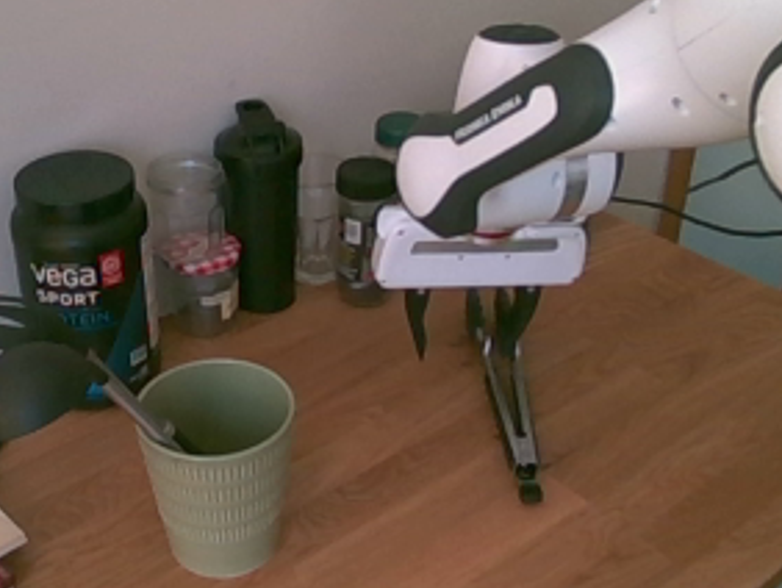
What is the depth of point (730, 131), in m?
0.647
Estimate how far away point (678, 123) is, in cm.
65.4
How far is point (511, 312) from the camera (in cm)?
107.3
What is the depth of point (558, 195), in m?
0.845
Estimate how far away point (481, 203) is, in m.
0.819
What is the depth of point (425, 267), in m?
1.022
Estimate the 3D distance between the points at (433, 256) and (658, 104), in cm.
38.3
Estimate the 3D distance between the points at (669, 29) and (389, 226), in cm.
40.1
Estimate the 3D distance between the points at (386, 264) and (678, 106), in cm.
40.6
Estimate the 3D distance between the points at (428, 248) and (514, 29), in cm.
21.4
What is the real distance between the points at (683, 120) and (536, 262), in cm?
38.7
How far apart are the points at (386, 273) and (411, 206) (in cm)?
17.8
